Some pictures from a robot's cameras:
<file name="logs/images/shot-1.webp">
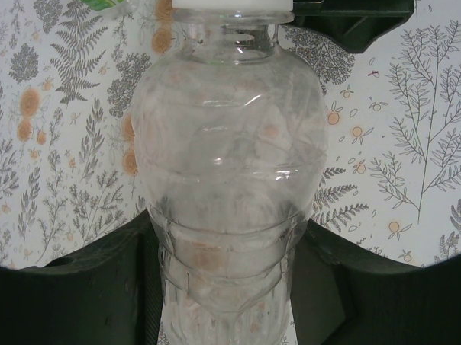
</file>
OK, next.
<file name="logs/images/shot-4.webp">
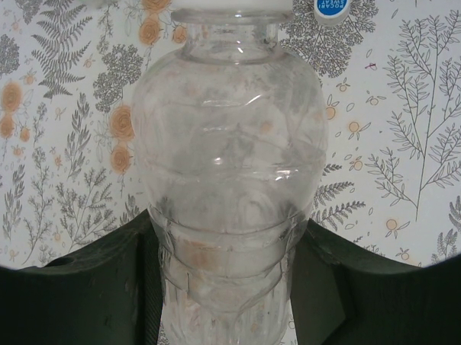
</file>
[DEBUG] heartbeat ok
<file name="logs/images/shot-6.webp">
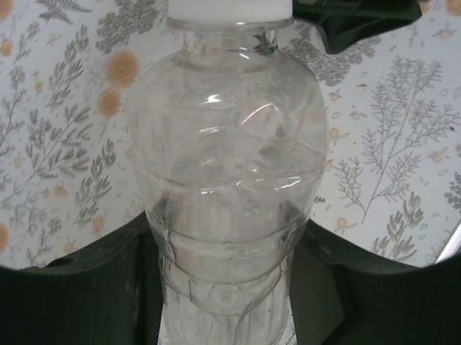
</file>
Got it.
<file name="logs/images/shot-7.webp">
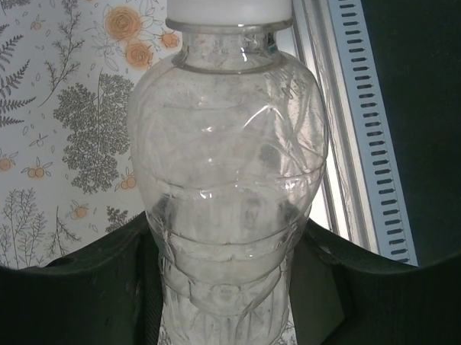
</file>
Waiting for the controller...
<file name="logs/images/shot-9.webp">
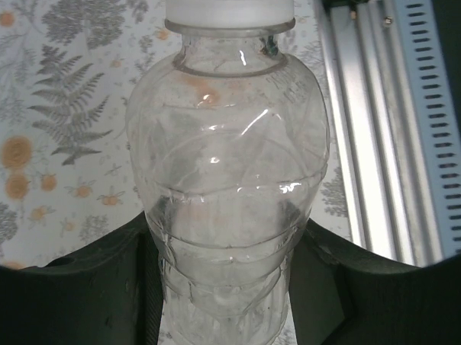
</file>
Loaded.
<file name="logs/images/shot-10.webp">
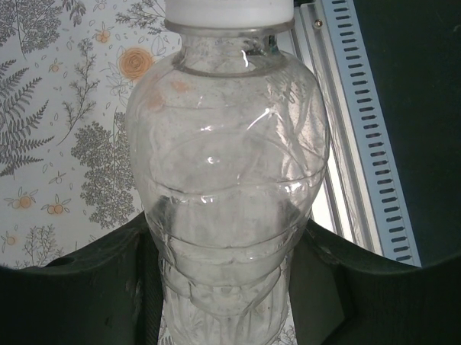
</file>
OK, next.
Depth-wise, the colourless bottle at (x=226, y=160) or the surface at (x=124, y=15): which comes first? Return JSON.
{"answer": "colourless bottle at (x=226, y=160)"}
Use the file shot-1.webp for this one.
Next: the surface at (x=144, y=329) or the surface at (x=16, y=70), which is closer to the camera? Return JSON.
{"answer": "surface at (x=144, y=329)"}
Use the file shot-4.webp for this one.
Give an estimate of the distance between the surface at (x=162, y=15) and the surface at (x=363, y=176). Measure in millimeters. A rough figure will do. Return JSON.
{"answer_mm": 265}
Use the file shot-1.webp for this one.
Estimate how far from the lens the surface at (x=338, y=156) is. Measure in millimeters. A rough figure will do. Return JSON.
{"answer_mm": 278}
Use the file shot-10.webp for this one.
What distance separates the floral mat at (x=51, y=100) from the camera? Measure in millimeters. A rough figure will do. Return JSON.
{"answer_mm": 333}
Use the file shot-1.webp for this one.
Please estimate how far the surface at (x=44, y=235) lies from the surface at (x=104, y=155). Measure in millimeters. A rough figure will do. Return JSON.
{"answer_mm": 152}
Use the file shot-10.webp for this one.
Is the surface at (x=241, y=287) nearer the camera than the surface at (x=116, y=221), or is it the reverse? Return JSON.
{"answer": "surface at (x=241, y=287)"}
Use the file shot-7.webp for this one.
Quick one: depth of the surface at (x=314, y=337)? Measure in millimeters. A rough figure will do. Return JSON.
{"answer_mm": 83}
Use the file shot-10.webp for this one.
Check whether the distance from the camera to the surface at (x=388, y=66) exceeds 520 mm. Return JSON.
{"answer": false}
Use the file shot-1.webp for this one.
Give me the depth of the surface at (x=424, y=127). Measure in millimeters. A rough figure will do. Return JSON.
{"answer_mm": 255}
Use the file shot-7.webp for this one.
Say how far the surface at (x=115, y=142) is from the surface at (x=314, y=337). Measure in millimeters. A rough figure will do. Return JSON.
{"answer_mm": 285}
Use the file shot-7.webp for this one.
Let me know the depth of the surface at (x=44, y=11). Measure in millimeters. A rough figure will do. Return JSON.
{"answer_mm": 322}
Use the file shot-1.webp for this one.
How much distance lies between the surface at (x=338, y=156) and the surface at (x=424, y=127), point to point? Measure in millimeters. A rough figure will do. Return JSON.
{"answer_mm": 73}
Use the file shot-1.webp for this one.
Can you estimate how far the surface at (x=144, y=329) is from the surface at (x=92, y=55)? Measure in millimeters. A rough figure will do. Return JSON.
{"answer_mm": 380}
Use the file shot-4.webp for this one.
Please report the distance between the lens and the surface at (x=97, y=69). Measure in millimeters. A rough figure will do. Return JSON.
{"answer_mm": 352}
